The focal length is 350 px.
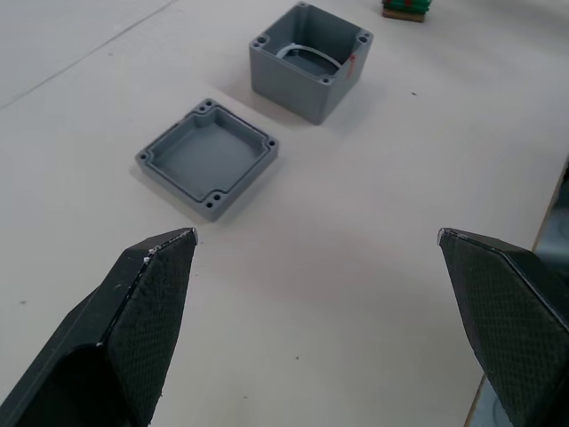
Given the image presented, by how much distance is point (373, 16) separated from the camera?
0.373 metres

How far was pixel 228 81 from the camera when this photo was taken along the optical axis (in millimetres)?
316

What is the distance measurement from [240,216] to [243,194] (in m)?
0.019

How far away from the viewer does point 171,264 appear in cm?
8.1

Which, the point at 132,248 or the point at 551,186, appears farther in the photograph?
the point at 551,186

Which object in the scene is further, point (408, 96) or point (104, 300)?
point (408, 96)

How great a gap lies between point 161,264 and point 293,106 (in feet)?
0.798

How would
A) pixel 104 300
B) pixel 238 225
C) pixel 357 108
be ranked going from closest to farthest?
pixel 104 300, pixel 238 225, pixel 357 108

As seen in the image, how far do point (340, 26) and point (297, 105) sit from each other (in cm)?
7.4

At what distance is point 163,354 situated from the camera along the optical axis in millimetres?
75

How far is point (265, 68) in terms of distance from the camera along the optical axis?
28.1 cm

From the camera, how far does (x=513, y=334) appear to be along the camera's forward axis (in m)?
0.068

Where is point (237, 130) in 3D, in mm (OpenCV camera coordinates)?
(-37, -65, 276)

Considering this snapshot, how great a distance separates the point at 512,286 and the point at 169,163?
235mm

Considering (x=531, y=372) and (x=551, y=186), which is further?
(x=551, y=186)

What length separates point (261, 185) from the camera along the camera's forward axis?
0.263m

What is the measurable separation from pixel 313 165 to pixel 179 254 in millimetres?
199

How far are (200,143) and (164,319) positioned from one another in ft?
0.699

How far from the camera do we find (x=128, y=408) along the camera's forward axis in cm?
6.1

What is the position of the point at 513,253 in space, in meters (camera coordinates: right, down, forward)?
(0.048, 0.009, 0.074)

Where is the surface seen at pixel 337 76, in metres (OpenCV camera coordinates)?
(0.039, -0.101, 0.261)

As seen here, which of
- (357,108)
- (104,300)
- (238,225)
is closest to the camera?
(104,300)

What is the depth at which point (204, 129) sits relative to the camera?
27.9 centimetres
